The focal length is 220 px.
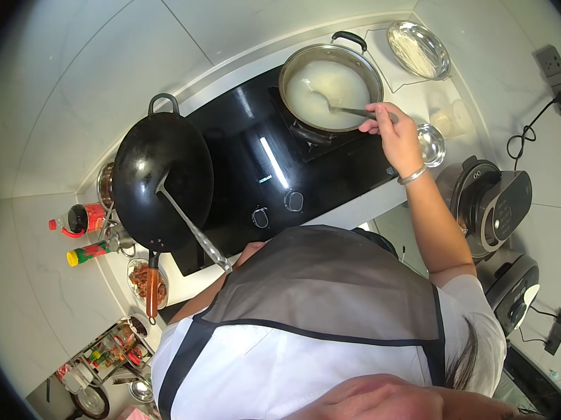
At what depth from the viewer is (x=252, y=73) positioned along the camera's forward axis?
1.776 ft

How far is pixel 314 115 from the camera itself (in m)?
0.440

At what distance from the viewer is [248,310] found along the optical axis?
0.724 feet

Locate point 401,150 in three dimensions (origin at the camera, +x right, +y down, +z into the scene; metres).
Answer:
(0.178, -0.088, 0.273)

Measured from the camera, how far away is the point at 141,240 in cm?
46.6

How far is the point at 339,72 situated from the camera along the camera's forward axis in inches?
16.53

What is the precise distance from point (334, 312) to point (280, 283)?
0.072m

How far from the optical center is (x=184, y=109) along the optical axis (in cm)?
57.8

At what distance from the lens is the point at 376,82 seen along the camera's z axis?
0.366 meters

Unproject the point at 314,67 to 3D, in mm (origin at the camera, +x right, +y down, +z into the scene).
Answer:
(76, -336, 425)

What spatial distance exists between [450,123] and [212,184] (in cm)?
70.7

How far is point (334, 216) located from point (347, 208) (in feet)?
0.148

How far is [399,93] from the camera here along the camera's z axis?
0.506 metres

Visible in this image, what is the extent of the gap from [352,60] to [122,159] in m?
0.635

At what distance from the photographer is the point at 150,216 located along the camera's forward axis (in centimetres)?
46.3

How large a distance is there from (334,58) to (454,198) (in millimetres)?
445

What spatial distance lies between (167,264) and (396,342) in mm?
678

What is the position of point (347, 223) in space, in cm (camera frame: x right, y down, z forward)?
(17.4, 3.5, 53.8)
